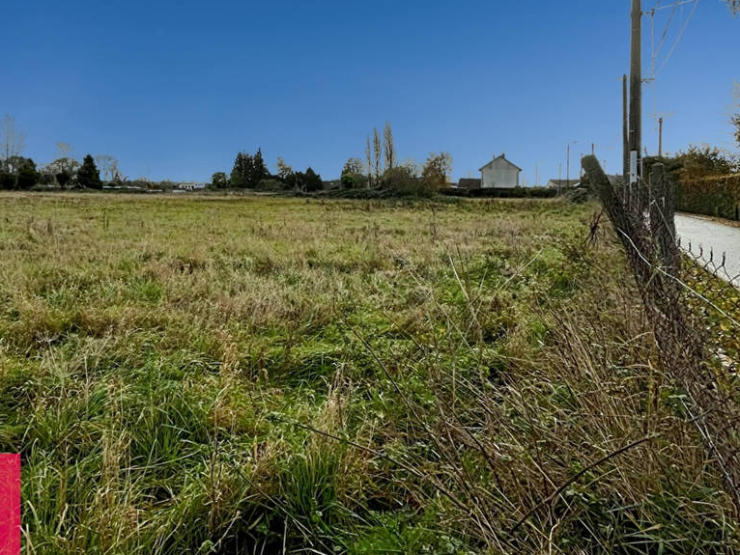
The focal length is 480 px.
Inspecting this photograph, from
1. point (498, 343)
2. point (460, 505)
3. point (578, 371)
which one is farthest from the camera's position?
point (498, 343)

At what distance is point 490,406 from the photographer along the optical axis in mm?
1970

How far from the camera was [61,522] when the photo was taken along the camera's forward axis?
1690 mm

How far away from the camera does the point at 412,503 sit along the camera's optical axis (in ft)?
7.00

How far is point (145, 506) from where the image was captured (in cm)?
198

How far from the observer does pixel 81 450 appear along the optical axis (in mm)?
2340

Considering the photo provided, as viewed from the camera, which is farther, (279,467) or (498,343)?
(498,343)

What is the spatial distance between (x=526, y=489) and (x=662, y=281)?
1486 millimetres

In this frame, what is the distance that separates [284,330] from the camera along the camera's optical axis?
14.0ft

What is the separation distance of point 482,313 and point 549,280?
70.5 inches

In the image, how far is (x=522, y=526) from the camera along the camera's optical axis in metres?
1.63

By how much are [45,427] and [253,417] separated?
3.36 ft

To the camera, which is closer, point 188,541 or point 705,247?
point 188,541

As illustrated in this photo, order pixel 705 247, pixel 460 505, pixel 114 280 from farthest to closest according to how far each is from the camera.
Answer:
1. pixel 705 247
2. pixel 114 280
3. pixel 460 505

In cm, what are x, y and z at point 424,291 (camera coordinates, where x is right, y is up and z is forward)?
(51, -12, 455)

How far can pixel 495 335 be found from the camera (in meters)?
4.31

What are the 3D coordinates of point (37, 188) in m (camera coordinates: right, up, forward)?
(-36.51, 9.78, 50.46)

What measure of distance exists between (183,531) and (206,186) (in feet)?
215

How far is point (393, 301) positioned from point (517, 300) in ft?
4.24

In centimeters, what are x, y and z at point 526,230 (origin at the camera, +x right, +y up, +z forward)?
(418, 130, 1294)

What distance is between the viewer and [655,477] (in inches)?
68.4

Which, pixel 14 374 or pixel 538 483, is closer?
pixel 538 483

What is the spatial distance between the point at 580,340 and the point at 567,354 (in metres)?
0.12
